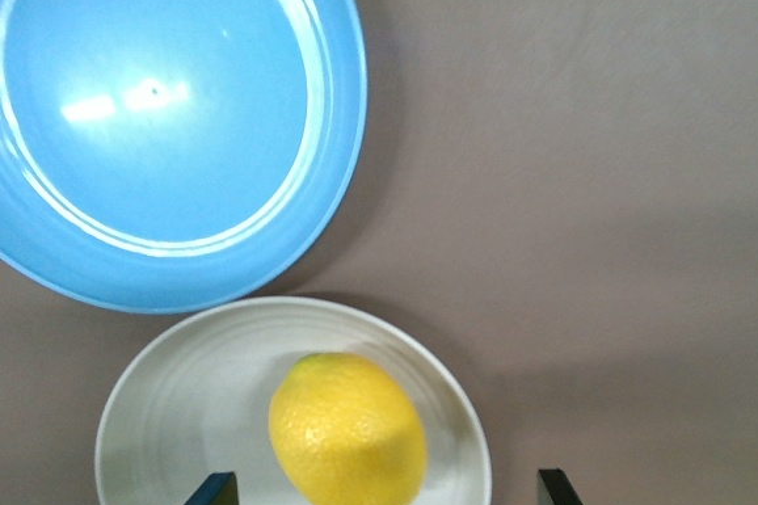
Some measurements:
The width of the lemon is 0.079 metres.
